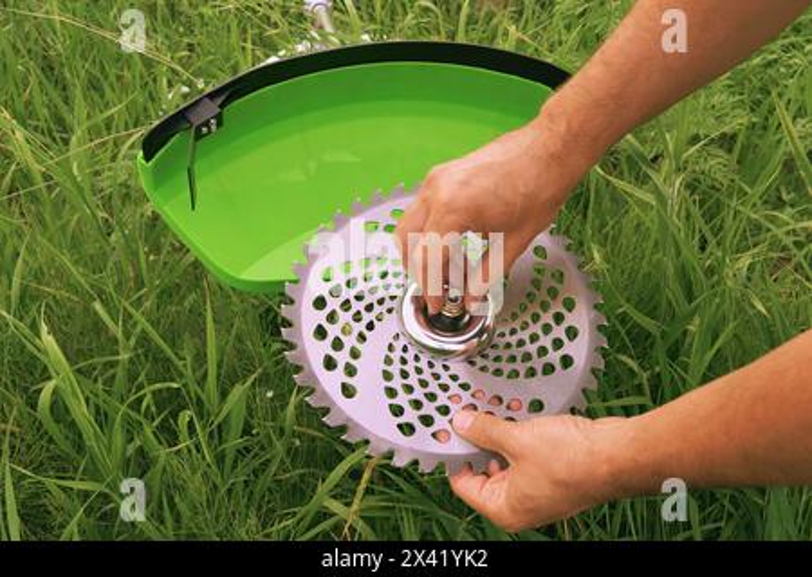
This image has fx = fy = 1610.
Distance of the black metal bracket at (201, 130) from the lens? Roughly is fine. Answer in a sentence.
The z-distance from the camera to the black metal bracket at (201, 130) is 4 ft.

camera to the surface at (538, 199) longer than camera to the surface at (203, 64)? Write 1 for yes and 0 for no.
0

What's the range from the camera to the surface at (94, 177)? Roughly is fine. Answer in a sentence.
The photo places the surface at (94, 177) at a depth of 4 ft.

